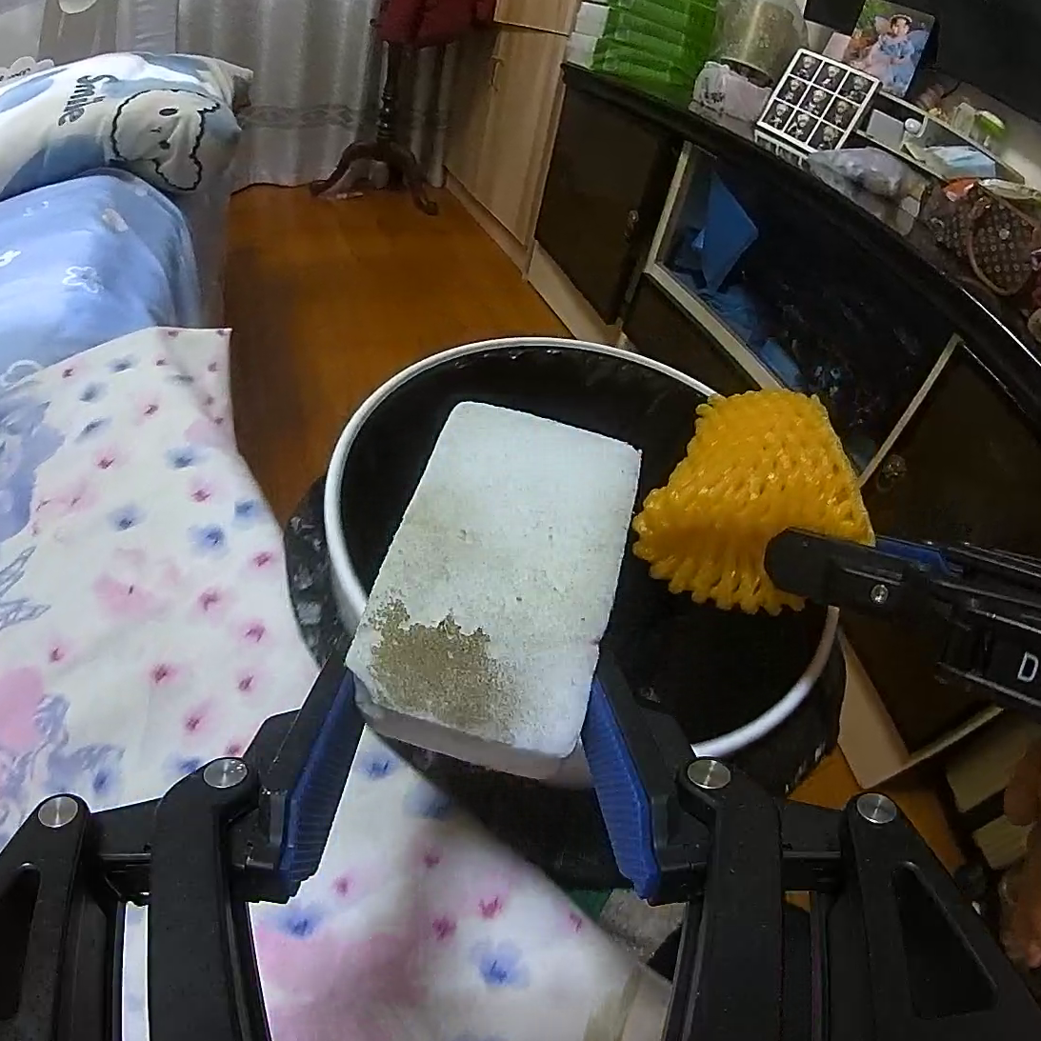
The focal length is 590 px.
[request] how wide would u say the white foam block @ (474, 652) is
[reply] 4.6 cm
[request] What's the z-distance of the flowery blanket @ (72, 613) from the camera?
[reply] 18.0 cm
[request] Length of the straight line joining the white foam block @ (474, 652) and the flowery blanket @ (72, 613)?
[reply] 16.4 cm
